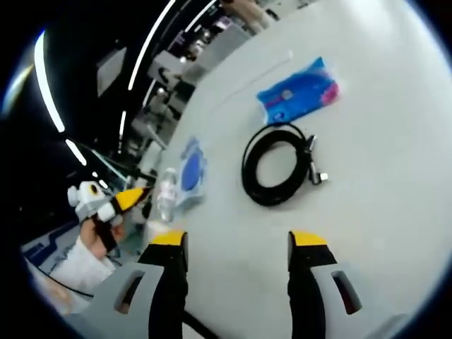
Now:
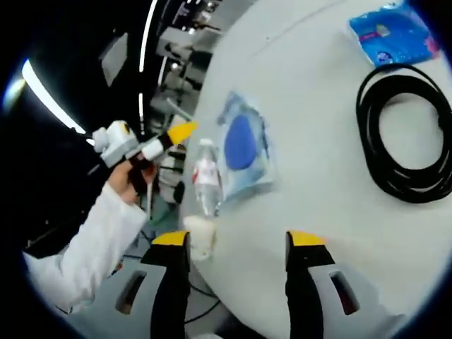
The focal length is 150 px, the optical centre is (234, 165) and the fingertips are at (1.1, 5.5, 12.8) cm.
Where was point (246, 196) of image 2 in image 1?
[188, 207]
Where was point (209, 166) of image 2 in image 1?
[170, 186]
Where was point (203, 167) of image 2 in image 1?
[165, 186]
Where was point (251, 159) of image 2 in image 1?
[194, 183]
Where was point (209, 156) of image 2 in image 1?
[171, 180]
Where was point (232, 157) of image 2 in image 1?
[185, 182]
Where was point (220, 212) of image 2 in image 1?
[173, 219]
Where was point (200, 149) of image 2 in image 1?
[166, 174]
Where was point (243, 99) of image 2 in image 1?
[198, 143]
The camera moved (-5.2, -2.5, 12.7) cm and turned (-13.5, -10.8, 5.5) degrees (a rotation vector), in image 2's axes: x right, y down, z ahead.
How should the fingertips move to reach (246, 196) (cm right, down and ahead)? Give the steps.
Same point in image 1: (188, 207)
Lens distortion: too large to triangulate
Depth by eye ~ 22.5 cm
Right of the camera = (x - centre x) * depth / focal length = (246 - 234) * 22.5 / 150 = 1.8 cm
Down from the camera = (y - centre y) * depth / focal length = (196 - 165) * 22.5 / 150 = 4.7 cm
From the fingertips = (right, down, depth) - fingertips = (1.8, 4.7, 22.5) - (1.1, 5.5, 12.8) = (0.7, -0.8, 9.7) cm
Would the fingertips close on that exact spot? no
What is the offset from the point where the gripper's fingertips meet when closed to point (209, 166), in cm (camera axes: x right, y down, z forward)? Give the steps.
Same point in image 1: (170, 186)
Lens distortion: too large to triangulate
Depth by eye ~ 29.6 cm
Right of the camera = (x - centre x) * depth / focal length = (209 - 234) * 29.6 / 150 = -4.9 cm
Down from the camera = (y - centre y) * depth / focal length = (166 - 165) * 29.6 / 150 = 0.2 cm
From the fingertips = (right, down, depth) - fingertips = (-4.9, 0.2, 29.6) - (1.1, 5.5, 12.8) = (-6.0, -5.3, 16.8) cm
Would the fingertips close on that exact spot? no
